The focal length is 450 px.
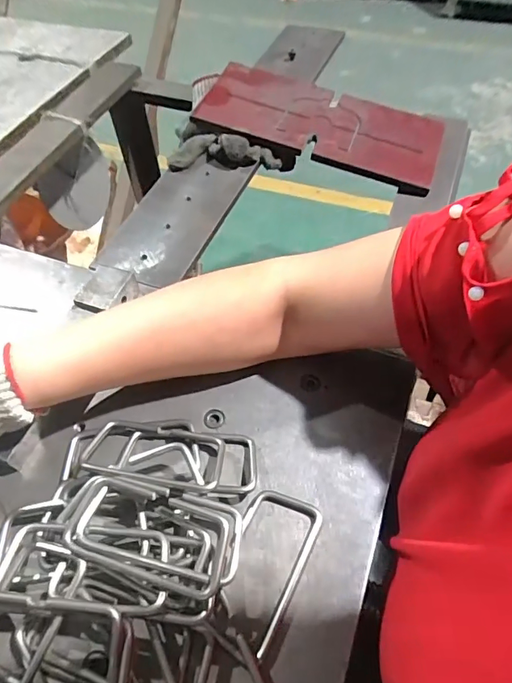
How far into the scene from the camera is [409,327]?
11.93 inches

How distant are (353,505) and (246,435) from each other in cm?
9.7

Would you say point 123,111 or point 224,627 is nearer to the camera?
point 224,627

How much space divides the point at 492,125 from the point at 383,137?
2.202 m

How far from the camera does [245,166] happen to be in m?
0.562

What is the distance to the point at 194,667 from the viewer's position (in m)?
0.271

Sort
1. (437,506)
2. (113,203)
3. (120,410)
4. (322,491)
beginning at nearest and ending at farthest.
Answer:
(437,506), (322,491), (120,410), (113,203)

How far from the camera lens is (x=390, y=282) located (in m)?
0.311

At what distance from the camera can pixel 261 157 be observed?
1.864 feet

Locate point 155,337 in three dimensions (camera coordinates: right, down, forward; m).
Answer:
(-0.075, -0.003, 0.336)

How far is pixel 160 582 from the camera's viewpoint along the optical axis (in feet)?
0.880

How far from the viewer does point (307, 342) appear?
360mm

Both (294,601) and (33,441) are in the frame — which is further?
(33,441)

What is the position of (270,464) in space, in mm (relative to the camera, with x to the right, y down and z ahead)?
(11, 95, 342)

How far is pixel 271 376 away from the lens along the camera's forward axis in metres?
0.388

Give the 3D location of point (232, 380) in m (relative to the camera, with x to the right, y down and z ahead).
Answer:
(-0.021, 0.033, 0.384)

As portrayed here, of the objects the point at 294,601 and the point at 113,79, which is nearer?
the point at 294,601

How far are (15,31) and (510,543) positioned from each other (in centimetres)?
115.1

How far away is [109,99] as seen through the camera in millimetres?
730

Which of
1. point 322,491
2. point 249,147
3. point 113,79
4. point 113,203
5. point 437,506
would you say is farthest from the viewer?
point 113,203

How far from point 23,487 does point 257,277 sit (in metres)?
0.242

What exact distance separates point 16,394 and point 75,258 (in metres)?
1.087

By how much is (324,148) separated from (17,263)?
38.3cm
